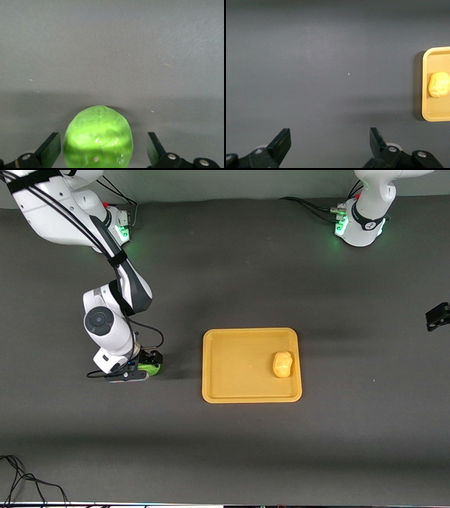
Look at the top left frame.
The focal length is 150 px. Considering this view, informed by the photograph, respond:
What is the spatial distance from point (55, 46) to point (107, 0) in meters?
0.089

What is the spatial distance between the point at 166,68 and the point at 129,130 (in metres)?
0.095

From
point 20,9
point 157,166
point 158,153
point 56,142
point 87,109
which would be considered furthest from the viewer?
point 20,9

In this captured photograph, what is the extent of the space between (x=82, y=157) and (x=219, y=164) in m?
0.198

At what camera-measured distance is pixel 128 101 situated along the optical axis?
19.5 centimetres

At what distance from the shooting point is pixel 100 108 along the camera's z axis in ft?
0.521

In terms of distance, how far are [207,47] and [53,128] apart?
23.0cm

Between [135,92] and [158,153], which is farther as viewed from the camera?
[135,92]

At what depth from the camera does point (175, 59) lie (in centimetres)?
19.2

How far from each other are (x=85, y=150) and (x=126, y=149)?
3.8cm

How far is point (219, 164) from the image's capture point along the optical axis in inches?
8.06

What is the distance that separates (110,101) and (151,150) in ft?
0.278

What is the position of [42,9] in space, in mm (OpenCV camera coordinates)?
(-87, -93, 183)

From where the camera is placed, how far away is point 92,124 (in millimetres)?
139

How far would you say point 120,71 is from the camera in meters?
0.192

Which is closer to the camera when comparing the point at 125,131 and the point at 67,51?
the point at 125,131

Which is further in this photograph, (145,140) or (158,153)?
(145,140)

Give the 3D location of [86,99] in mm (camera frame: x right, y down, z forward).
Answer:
(-33, 21, 194)

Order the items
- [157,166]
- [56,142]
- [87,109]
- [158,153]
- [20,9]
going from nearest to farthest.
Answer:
1. [157,166]
2. [158,153]
3. [56,142]
4. [87,109]
5. [20,9]

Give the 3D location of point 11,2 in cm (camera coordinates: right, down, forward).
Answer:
(-12.6, -10.2, 18.2)

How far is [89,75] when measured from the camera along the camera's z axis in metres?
0.191

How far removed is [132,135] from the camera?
199 millimetres

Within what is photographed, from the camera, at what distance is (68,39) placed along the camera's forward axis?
18.7 cm
